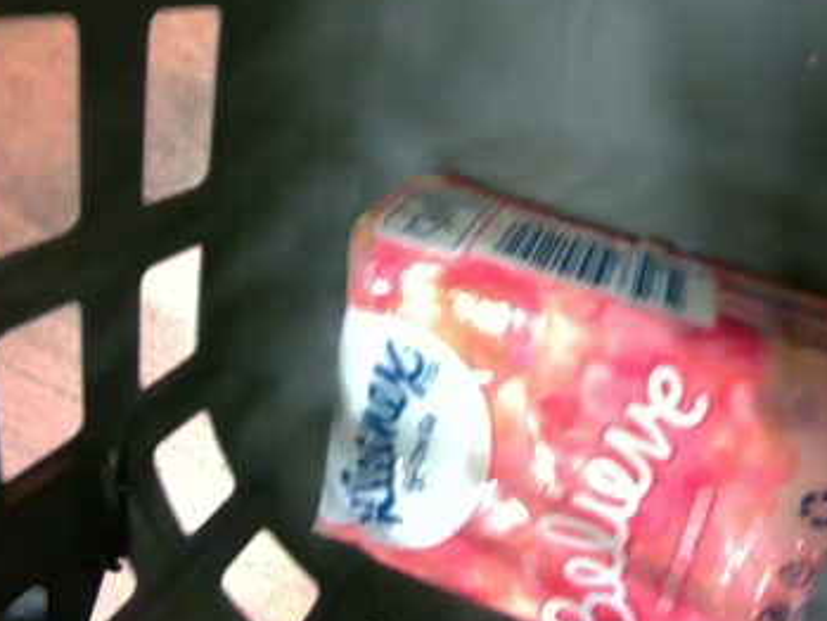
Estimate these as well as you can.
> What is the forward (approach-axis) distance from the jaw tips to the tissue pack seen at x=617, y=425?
Around 0.5 centimetres.
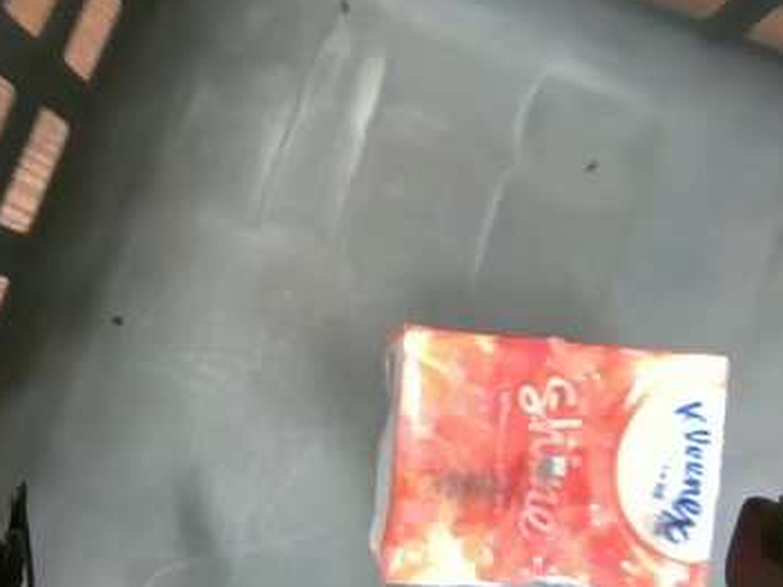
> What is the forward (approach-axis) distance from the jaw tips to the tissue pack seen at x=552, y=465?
Around 4.5 centimetres.
